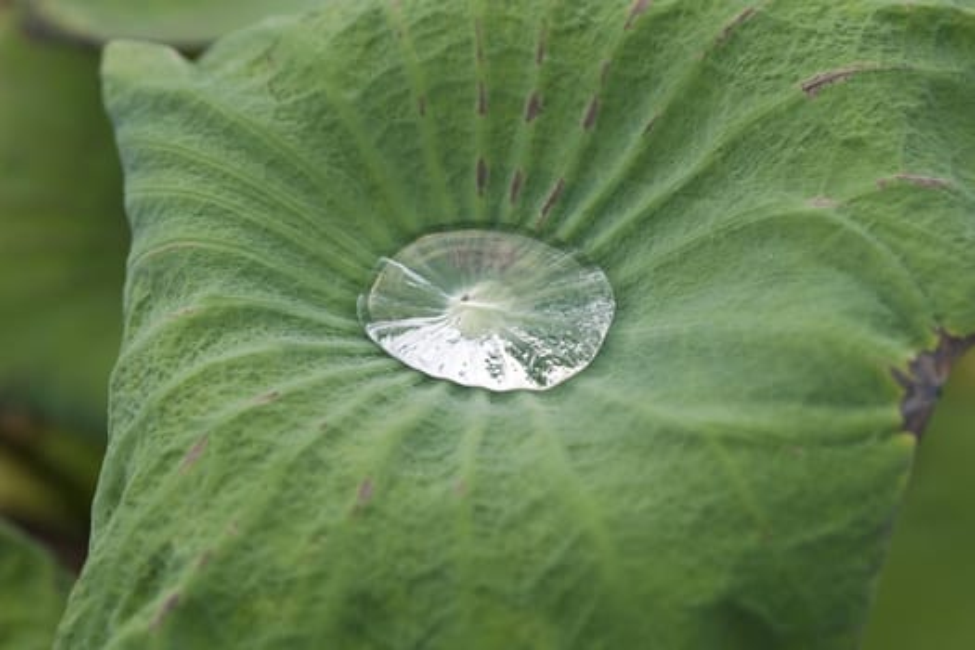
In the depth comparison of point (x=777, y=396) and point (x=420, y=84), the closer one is point (x=777, y=396).
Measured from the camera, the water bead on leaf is 44.3 centimetres away.
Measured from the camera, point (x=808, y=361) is 39.2 centimetres away.
